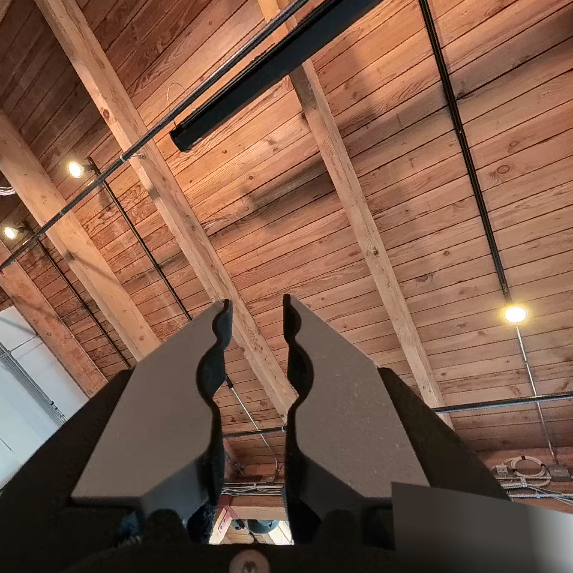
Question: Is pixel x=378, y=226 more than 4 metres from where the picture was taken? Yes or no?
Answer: No.

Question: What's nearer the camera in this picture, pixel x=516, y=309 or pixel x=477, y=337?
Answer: pixel x=516, y=309

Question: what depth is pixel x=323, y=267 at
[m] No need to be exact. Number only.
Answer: 2.7

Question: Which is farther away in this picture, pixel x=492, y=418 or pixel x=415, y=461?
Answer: pixel x=492, y=418

